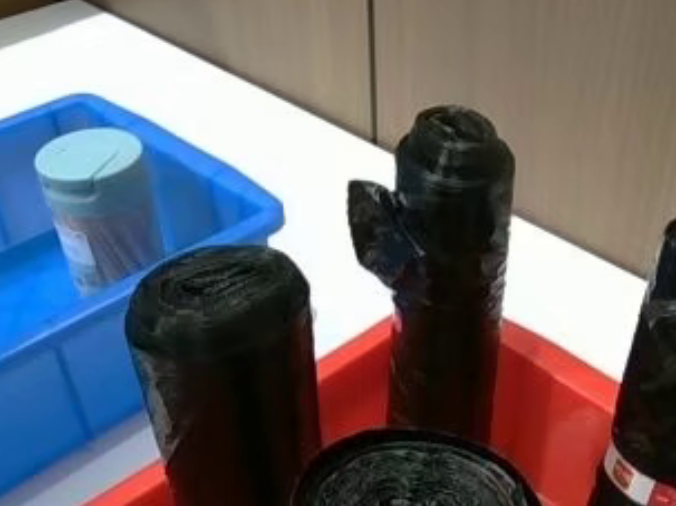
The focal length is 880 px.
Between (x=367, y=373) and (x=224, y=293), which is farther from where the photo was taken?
(x=367, y=373)

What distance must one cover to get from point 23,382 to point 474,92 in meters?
0.30

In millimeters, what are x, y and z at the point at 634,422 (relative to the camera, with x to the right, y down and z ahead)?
(84, 48, 238)

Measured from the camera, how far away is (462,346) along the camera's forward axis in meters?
0.30

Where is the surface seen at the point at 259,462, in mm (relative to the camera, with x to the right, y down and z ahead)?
(-20, 54, 225)

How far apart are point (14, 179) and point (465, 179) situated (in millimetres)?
312

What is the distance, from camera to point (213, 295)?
0.687 feet

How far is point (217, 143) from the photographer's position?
0.61 meters

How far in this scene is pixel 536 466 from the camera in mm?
345

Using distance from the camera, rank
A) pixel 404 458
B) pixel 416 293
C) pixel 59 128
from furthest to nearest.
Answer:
pixel 59 128 > pixel 416 293 > pixel 404 458

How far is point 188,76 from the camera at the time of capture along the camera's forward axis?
2.272 feet

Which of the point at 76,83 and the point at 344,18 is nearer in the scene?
the point at 344,18

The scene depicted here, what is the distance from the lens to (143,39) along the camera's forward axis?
75.2 centimetres

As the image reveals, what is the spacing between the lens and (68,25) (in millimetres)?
781

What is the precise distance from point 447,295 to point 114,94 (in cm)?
45.0

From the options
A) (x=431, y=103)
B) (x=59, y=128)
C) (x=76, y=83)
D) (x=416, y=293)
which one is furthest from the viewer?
(x=76, y=83)

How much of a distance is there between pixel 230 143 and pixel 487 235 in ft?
1.17

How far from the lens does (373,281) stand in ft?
1.59

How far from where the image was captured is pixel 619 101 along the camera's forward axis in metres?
0.44

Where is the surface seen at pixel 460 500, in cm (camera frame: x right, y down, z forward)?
(2.3, 4.6, 16.0)

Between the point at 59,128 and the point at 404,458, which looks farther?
the point at 59,128

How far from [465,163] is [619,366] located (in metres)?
0.20
